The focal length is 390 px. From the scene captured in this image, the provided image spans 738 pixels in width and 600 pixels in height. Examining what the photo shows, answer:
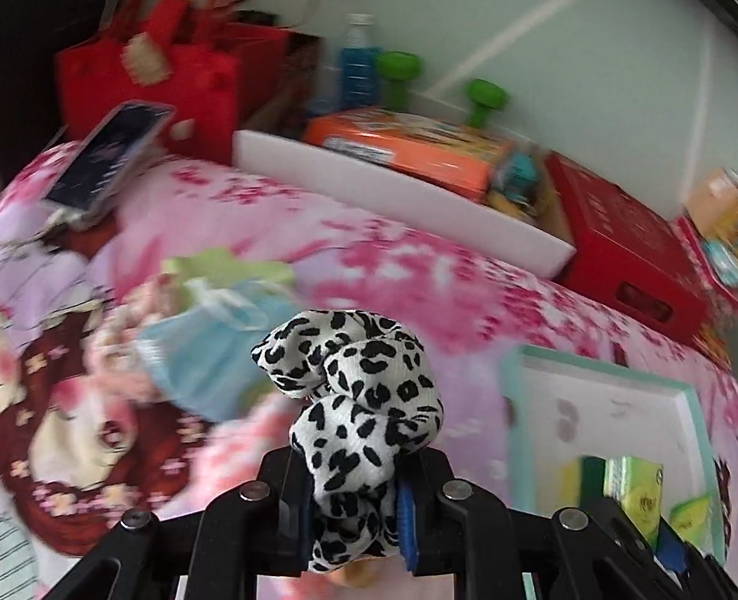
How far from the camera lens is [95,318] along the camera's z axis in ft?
0.78

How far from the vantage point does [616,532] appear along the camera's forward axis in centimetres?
14.3

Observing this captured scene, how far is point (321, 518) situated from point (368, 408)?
0.03 m

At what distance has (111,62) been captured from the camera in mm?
335

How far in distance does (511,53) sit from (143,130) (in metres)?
0.56

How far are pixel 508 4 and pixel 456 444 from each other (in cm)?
62.9

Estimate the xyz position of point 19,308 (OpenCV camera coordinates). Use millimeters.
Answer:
(-271, 2, 210)

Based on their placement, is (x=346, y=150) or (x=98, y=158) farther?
(x=346, y=150)

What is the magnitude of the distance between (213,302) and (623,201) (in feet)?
2.26

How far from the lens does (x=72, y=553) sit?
0.14 metres

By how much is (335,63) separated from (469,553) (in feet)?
2.29

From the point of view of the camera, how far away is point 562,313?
1.275 ft

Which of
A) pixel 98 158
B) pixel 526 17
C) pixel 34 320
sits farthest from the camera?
pixel 526 17

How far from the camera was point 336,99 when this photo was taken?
602 millimetres

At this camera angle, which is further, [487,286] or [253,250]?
[487,286]

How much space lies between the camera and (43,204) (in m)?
0.27

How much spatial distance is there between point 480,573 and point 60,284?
33.2 centimetres

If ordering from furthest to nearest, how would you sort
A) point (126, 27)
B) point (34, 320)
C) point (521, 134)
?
point (521, 134)
point (126, 27)
point (34, 320)

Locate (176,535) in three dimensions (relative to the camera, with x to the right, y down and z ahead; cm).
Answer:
(-4.0, 4.9, 6.3)

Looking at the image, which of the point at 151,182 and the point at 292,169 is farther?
the point at 292,169

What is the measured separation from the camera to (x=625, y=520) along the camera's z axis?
0.473ft

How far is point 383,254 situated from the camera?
364 mm

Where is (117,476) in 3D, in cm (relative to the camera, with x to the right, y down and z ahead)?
(-15.4, 10.8, 18.3)
